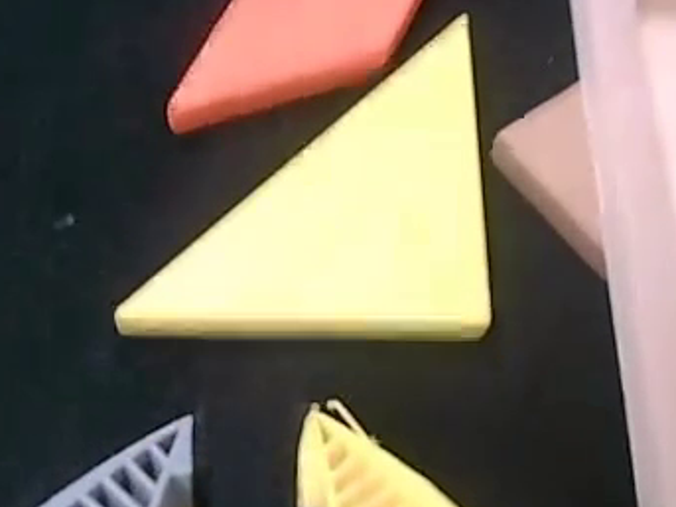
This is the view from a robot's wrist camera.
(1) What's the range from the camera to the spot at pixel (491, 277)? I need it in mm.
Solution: About 171 millimeters.
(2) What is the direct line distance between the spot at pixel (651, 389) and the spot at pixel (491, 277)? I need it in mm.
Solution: About 34 millimeters.
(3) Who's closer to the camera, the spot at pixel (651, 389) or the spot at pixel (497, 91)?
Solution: The spot at pixel (651, 389).
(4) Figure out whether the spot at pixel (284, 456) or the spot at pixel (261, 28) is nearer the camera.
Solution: The spot at pixel (284, 456).
